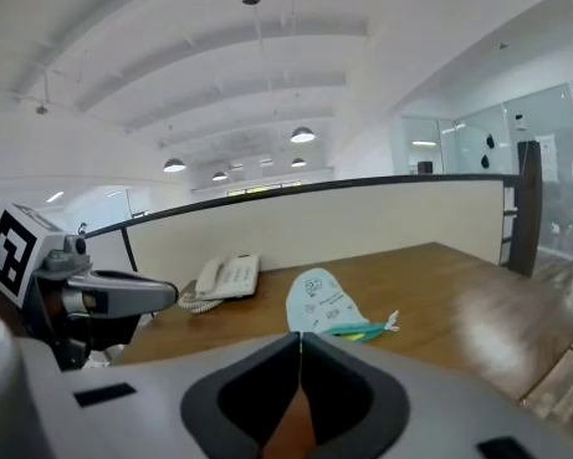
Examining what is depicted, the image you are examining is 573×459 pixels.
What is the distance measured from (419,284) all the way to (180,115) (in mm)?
5064

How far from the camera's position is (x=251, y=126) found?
14.495 feet

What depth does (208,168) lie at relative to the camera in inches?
200.43

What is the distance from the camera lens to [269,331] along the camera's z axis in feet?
1.113

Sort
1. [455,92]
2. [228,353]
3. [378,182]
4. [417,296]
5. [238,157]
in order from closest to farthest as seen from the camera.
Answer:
[228,353] → [417,296] → [378,182] → [455,92] → [238,157]

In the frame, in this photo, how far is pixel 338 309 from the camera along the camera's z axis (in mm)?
316

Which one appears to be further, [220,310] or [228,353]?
[220,310]

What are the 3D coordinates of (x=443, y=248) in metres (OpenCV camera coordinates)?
(0.582, 0.064, 0.560)

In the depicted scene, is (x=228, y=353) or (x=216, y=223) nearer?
(x=228, y=353)

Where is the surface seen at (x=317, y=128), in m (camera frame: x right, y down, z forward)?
(0.784, -2.684, 4.618)

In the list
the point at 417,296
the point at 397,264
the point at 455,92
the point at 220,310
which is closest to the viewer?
the point at 417,296

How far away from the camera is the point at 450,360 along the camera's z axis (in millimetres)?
170

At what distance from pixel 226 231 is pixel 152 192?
5331mm

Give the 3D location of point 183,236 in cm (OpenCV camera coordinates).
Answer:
(-38.4, 2.5, 65.9)

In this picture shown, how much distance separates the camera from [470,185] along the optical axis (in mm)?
605

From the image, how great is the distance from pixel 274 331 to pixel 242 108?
473.2 cm

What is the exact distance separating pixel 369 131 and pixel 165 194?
528.0 cm

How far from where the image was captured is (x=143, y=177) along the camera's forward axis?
4.146m

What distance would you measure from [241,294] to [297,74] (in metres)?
4.173

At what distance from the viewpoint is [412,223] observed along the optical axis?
636 millimetres

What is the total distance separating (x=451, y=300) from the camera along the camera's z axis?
29.0 centimetres

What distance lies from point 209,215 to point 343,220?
0.475 metres
